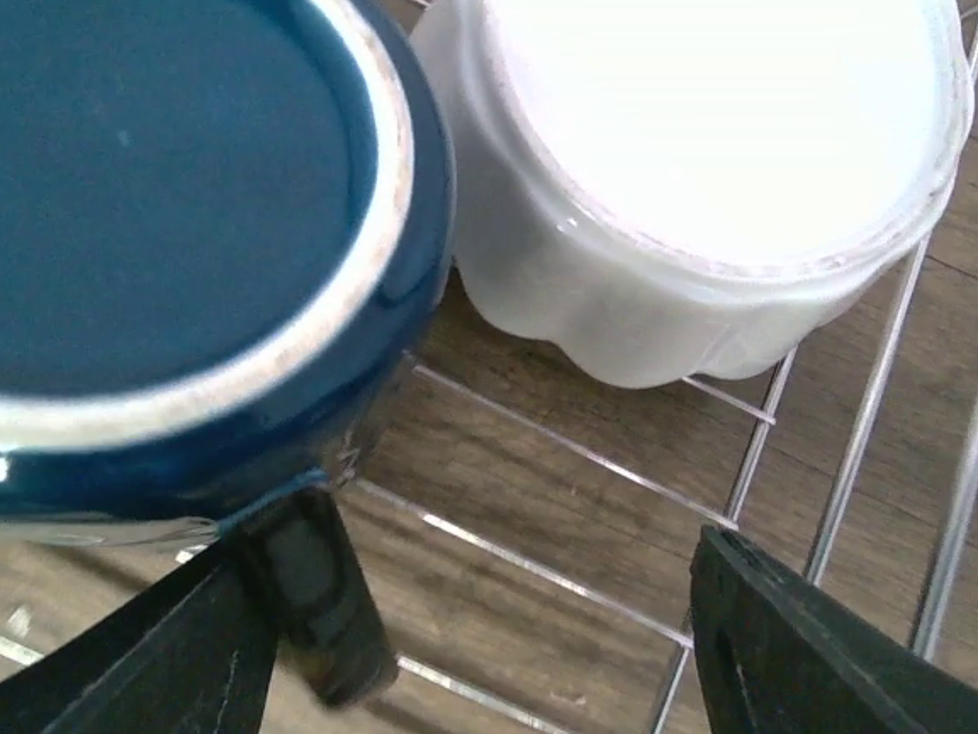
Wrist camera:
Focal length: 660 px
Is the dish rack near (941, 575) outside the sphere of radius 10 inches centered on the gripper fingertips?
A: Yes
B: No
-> B
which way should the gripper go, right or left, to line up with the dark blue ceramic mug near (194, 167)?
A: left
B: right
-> A
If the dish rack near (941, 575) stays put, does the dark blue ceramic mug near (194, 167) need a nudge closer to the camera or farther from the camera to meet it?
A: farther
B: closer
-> A
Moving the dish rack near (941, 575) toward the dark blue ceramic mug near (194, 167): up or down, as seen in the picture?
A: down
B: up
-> B
